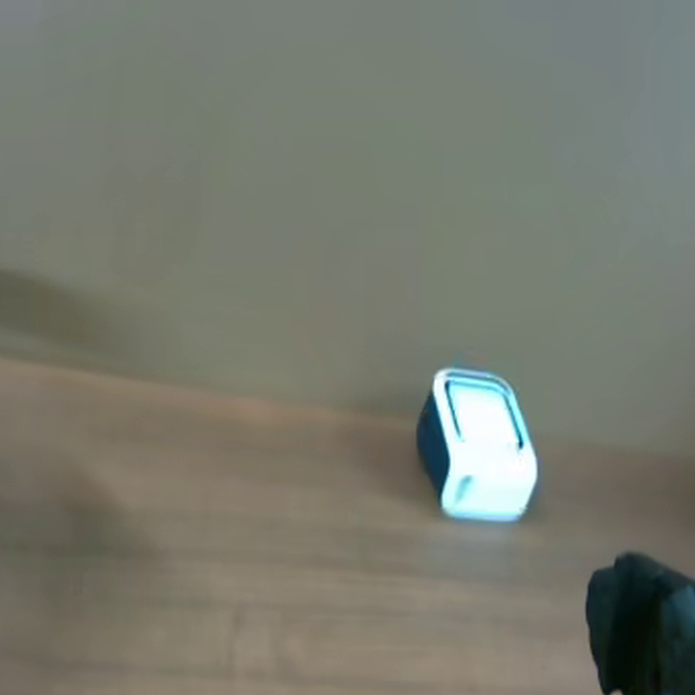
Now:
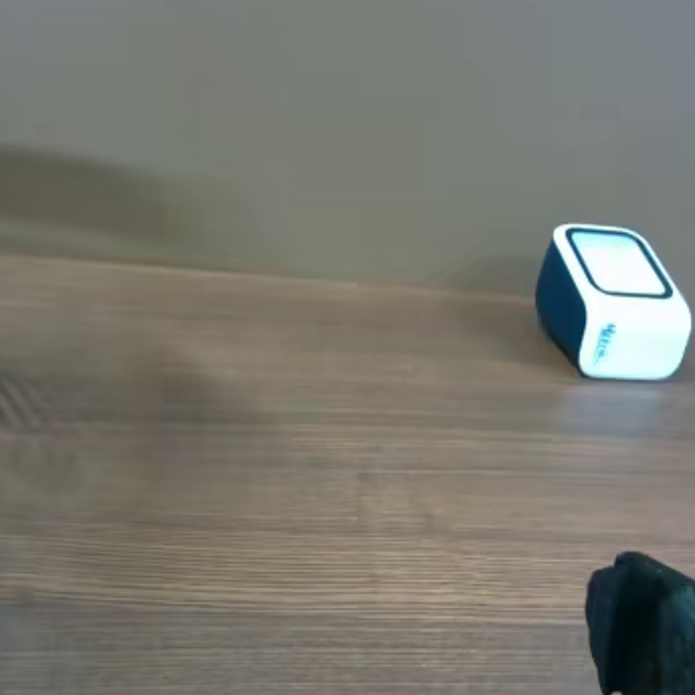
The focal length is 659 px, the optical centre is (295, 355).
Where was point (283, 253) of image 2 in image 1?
[199, 369]
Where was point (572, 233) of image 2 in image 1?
[449, 383]
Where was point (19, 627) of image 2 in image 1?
out of view
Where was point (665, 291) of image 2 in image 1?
[519, 443]
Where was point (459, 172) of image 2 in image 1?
[360, 316]
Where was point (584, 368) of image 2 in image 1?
[446, 509]
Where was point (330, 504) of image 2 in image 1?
[205, 647]
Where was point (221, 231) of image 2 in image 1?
[143, 345]
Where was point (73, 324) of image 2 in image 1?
out of view
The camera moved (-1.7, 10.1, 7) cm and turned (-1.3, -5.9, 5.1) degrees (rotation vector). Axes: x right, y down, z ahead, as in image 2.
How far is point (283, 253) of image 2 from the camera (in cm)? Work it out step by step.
Match in image 1: (199, 369)
Lens distortion: small
With the camera's turn undone = (199, 369) rotated by (1.3, 5.9, -5.1) degrees = (268, 359)
Disparity in y = 359 - 253 = 106 px
Pixels from centre = 359 - 355 = 4 px
Depth = (focal length * move down - pixels from centre * move ahead) / disparity = (659 * 10.1 - 4 * 7) / 106 = (6655.9 - 28) / 106 = 6627.9 / 106 = 62.5 cm
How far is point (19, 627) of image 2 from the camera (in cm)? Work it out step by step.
Match in image 1: out of view, so can't triangulate
Depth: about 27.8 cm
